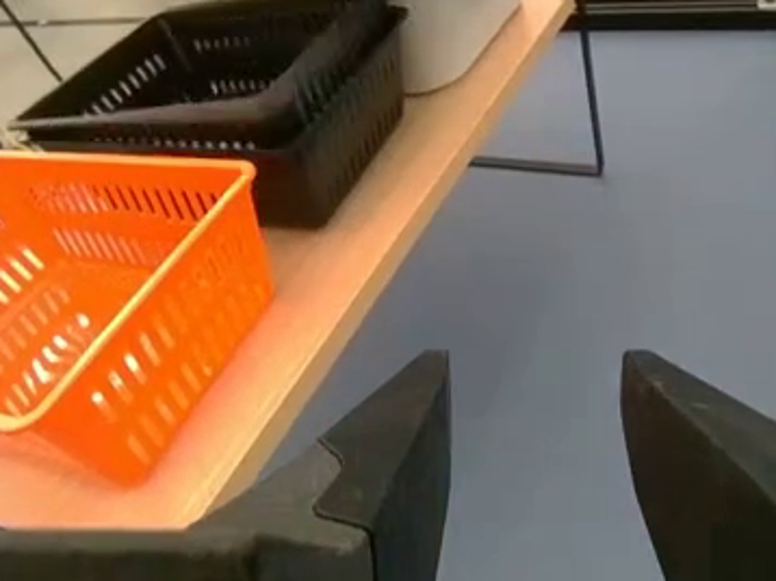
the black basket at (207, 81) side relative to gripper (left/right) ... left
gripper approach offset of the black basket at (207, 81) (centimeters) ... 30.5
